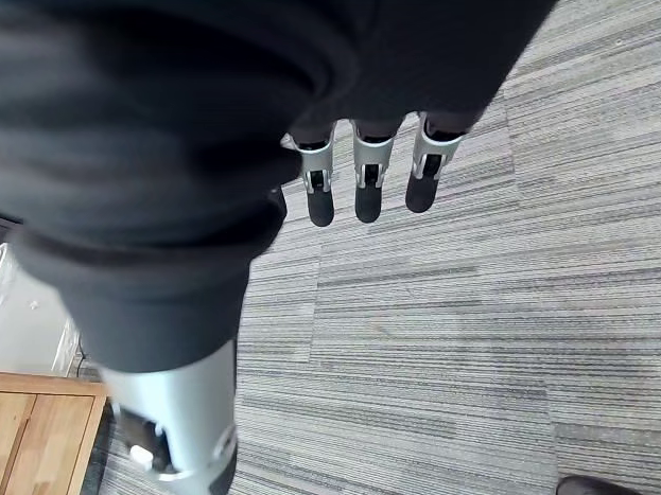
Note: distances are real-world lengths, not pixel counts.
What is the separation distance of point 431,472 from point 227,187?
60.3 cm

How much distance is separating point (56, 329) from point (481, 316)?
1.680 metres

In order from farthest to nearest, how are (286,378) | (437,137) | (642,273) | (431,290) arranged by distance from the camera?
(286,378) > (431,290) > (642,273) > (437,137)

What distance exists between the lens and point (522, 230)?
586 millimetres

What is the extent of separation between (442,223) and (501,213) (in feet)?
0.329

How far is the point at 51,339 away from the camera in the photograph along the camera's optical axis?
1.363 meters

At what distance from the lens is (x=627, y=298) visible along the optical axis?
47.5 cm

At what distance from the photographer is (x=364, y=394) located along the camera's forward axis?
24.34 inches

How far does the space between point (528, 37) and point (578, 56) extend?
78.5cm

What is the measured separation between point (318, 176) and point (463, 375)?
49.5 cm

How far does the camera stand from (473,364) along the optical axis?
542 millimetres

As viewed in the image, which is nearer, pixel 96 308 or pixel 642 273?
pixel 96 308

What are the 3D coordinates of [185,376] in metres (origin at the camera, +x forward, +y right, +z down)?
(0.073, -0.033, 0.030)

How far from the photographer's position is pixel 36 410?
916 mm

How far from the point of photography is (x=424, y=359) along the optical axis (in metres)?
0.585

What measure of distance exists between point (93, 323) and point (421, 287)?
2.047ft

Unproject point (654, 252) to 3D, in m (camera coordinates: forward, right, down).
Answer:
(0.479, 0.442, 0.008)

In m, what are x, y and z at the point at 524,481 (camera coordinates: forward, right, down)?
(0.446, 0.260, 0.315)

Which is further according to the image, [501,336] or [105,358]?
[501,336]

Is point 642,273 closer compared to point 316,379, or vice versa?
point 642,273

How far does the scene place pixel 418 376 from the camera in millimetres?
578

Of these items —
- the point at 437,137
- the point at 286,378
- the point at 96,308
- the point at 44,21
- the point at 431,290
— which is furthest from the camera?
the point at 286,378

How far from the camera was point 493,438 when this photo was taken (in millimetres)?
486
